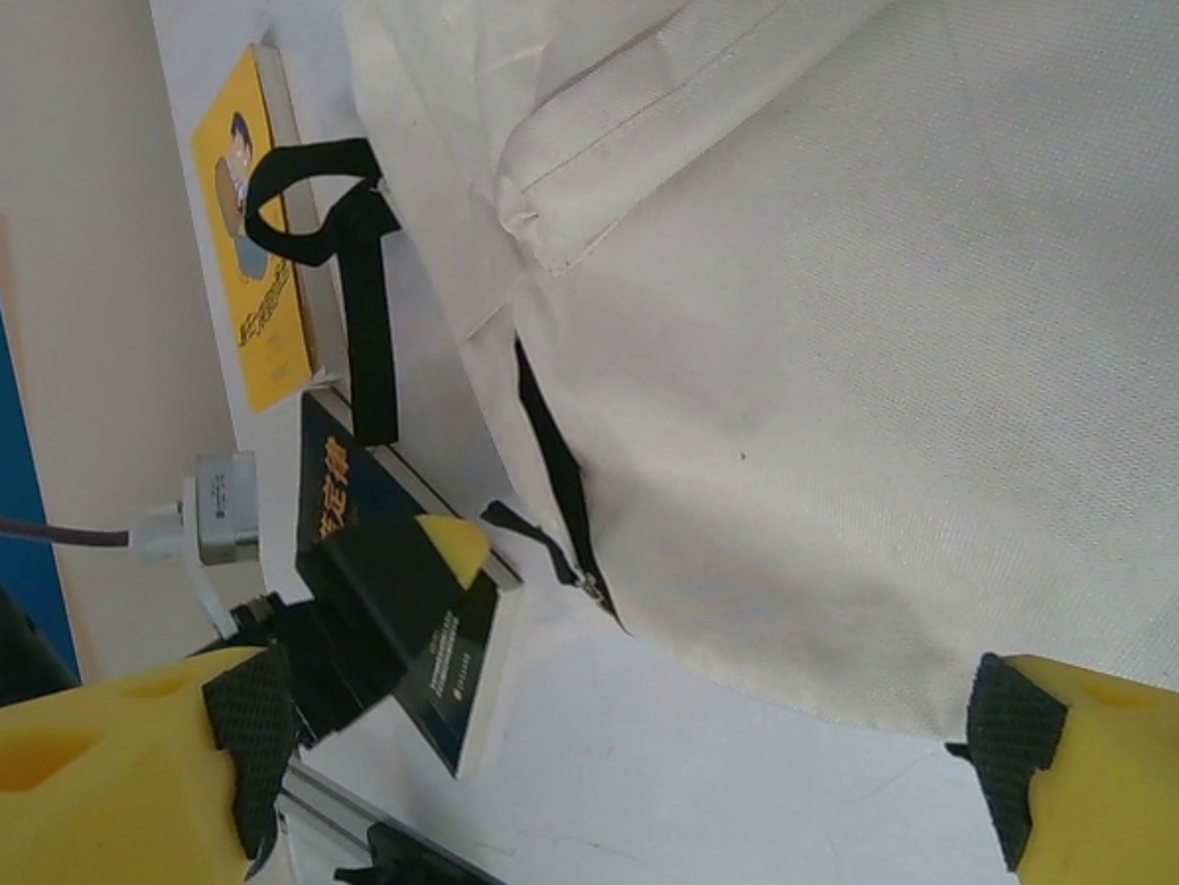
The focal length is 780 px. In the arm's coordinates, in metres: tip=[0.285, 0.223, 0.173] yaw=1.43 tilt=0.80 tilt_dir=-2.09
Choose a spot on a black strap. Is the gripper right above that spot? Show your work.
Black strap: at (359, 219)
Going straight down, the gripper lands at: (976, 494)
Offset right in the image ≈ -0.324 m
Offset up in the image ≈ 0.070 m
Image right, in the arm's axes = (cos(yaw), sin(yaw)) = (cos(1.43), sin(1.43)) = (0.140, 0.990)
Image up, in the arm's axes = (-sin(yaw), cos(yaw)) = (-0.990, 0.140)
Move = offset right · image right + offset up · image up = -0.324 · (0.140, 0.990) + 0.070 · (-0.990, 0.140) = (-0.115, -0.311) m
Target = tip + move = (0.285, 0.223) + (-0.115, -0.311) = (0.170, -0.088) m
Distance to move = √((-0.115)² + (-0.311)²) = 0.332 m
Lined up (within 0.02 m)? 0.332 ≥ 0.02, so no
